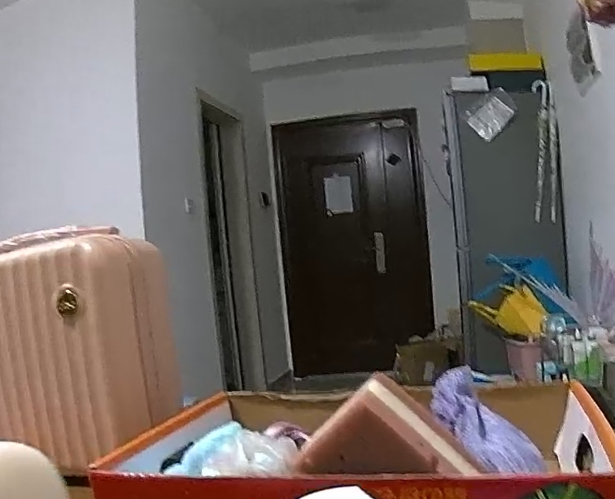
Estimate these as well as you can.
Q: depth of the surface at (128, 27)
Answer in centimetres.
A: 285.8
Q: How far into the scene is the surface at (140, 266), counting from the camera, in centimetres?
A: 58.1
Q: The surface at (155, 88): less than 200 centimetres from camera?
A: No.
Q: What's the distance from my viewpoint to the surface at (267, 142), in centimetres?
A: 497.3
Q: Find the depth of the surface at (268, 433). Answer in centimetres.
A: 37.4
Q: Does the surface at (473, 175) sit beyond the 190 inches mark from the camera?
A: No.
